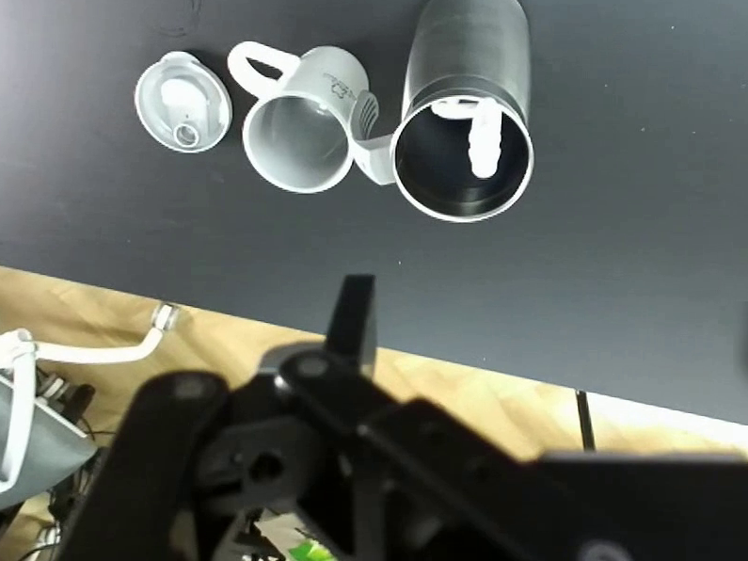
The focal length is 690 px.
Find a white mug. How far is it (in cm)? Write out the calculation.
Pixel: (308, 121)
Edges: (303, 54), (320, 191)
Span in the image = sqrt((320 - 303)**2 + (191 - 54)**2) = 138 px
True span ~ 11.8 cm
Depth = focal length * true span / span in the image = 690 * 11.8 / 138 = 59.0 cm
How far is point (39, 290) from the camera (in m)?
1.750
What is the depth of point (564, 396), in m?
1.829
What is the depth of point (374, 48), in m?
0.609
